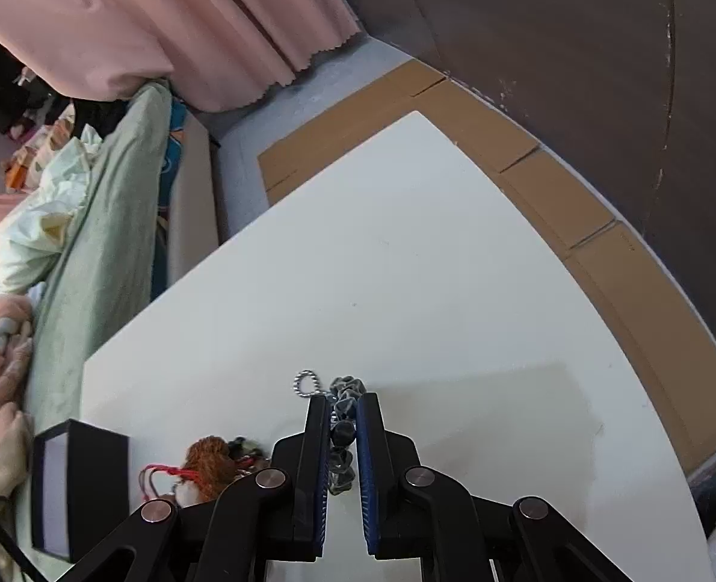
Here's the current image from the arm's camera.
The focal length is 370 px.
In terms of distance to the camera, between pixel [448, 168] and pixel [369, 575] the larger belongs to pixel [448, 168].
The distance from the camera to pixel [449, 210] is 201 mm.
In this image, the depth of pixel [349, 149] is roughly 1014 mm.
